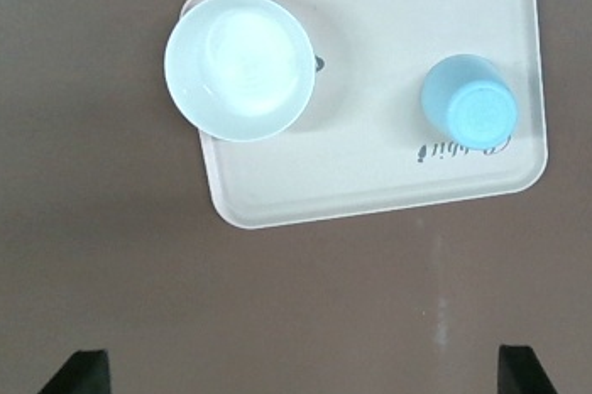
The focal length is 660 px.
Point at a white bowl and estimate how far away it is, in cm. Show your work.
Pixel: (239, 70)
Edge pixels: (164, 67), (313, 67)
Apparent size = 313 - 164 = 149 px
True size: about 11.8 cm
Distance = focal length * true size / apparent size = 660 * 11.8 / 149 = 52.3 cm
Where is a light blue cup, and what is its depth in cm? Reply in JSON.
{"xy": [469, 103], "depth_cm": 49.9}
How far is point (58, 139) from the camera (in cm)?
58.7
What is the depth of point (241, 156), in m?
0.59
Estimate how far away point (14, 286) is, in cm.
61.7
